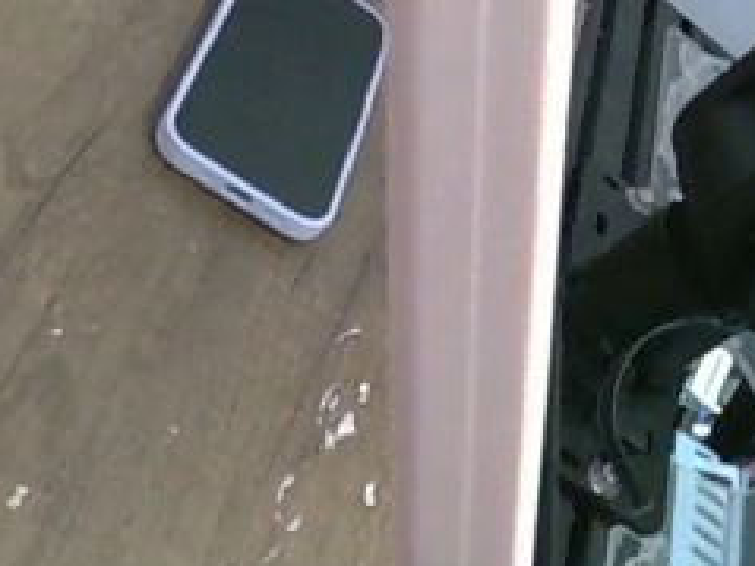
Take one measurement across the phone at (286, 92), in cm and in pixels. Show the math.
Actual span ≈ 7.8 cm
Edges: (196, 49), (364, 130)
Span in the image = √((364 − 196)² + (130 − 49)²) = 187 px
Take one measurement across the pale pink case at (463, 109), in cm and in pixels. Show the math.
Actual span ≈ 1.1 cm
Edges: (388, 107), (565, 112)
Span in the image = √((565 − 388)² + (112 − 107)²) = 177 px
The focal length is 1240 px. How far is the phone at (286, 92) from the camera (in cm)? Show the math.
Depth = focal length × actual span ÷ span in the image = 1240 × 7.8 ÷ 187 = 51.7 cm
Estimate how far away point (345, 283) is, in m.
0.49
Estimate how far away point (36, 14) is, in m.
0.47
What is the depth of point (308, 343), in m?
0.46
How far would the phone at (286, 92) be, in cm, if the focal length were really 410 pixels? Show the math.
Depth = focal length × actual span ÷ span in the image = 410 × 7.8 ÷ 187 = 17.1 cm
